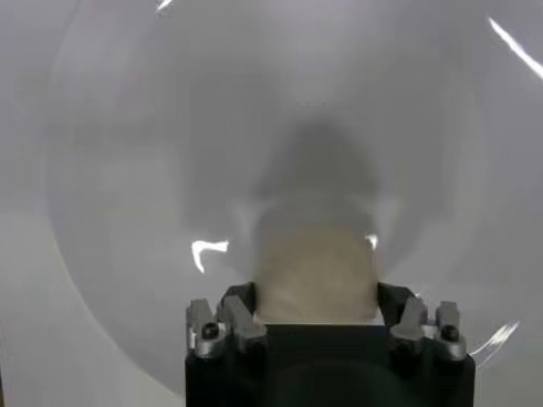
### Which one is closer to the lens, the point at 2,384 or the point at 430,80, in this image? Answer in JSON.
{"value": "point at 430,80"}

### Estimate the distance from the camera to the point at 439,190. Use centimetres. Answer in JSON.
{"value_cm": 23.2}

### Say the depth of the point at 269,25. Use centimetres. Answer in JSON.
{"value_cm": 21.9}

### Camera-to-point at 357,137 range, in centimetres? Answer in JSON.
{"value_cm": 22.9}

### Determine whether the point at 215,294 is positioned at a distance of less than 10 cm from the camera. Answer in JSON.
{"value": false}

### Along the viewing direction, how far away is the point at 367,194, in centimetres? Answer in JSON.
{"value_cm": 23.4}

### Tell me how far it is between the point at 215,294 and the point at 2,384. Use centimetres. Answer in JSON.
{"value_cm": 15.7}

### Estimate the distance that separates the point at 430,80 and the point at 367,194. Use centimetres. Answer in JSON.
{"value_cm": 8.2}

